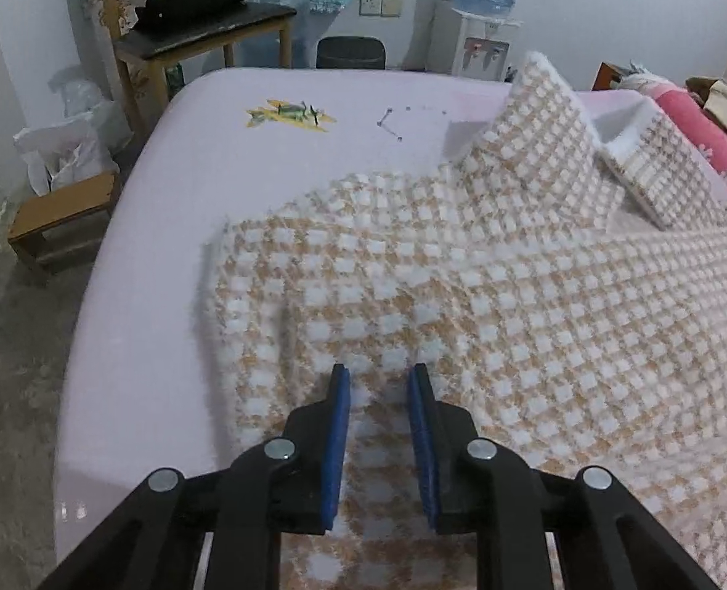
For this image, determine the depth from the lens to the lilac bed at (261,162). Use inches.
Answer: about 9.0 in
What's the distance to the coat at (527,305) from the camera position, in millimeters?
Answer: about 142 mm
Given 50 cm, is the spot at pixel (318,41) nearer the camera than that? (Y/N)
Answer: N
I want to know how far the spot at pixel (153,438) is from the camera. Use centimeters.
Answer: about 12.8 cm
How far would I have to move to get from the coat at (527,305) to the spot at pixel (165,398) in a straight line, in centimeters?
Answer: about 15.3 cm
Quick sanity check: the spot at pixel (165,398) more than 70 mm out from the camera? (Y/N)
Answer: Y
